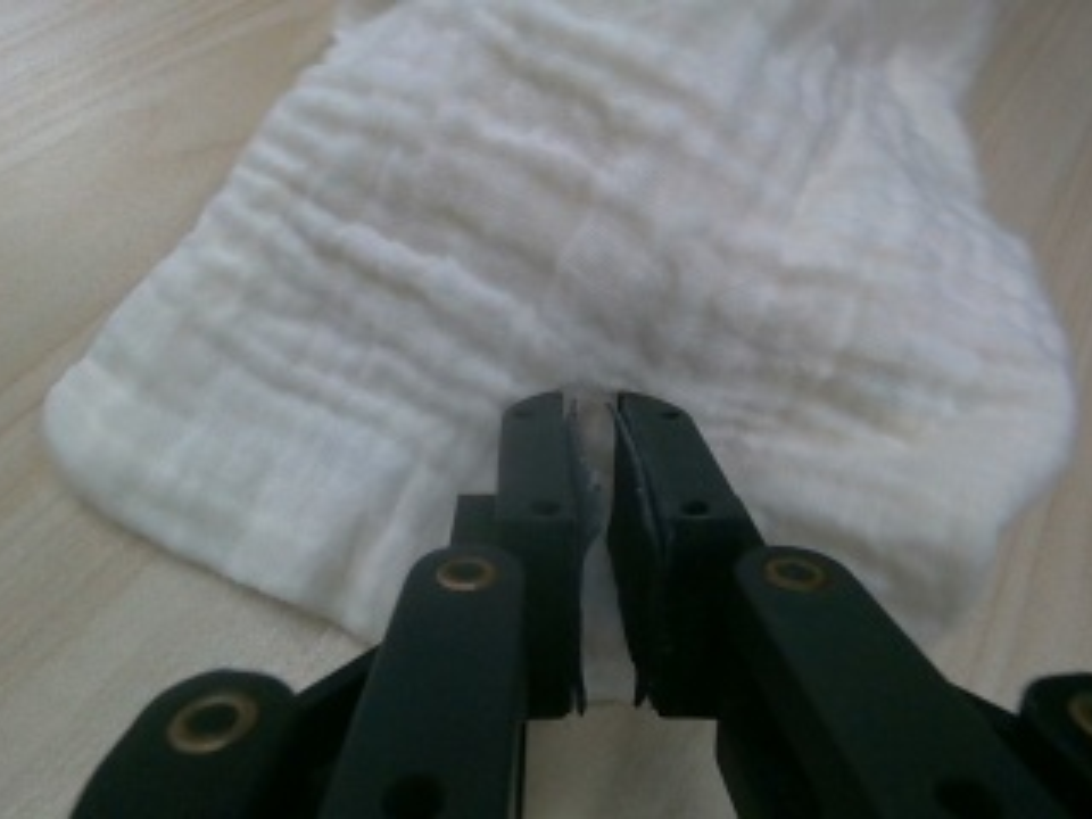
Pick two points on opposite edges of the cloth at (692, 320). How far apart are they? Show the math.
Actual span ≈ 16.9 cm
Edge pixels: (107, 320), (1056, 320)
Span in the image = 1056 - 107 = 949 px
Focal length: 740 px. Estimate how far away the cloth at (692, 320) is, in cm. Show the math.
Depth = focal length · actual span / span in the image = 740 · 16.9 / 949 = 13.2 cm
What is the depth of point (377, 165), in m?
0.136
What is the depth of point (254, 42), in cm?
15.6
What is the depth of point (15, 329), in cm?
11.7
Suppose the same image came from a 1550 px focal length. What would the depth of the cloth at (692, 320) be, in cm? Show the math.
Depth = focal length · actual span / span in the image = 1550 · 16.9 / 949 = 27.6 cm
